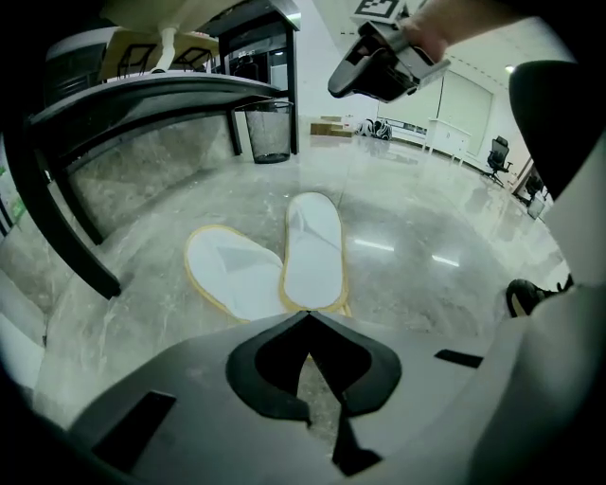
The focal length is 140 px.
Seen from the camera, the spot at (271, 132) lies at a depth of 540 mm.
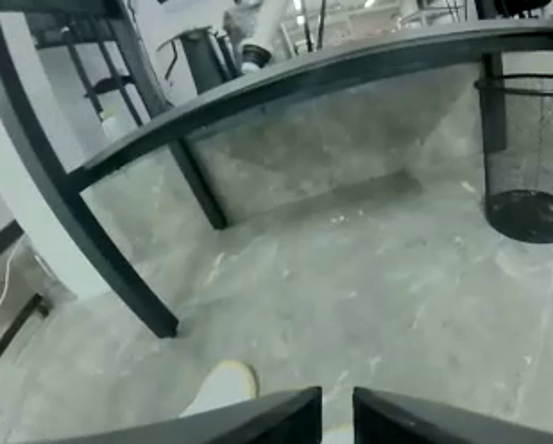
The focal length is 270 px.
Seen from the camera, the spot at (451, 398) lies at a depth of 226 mm.
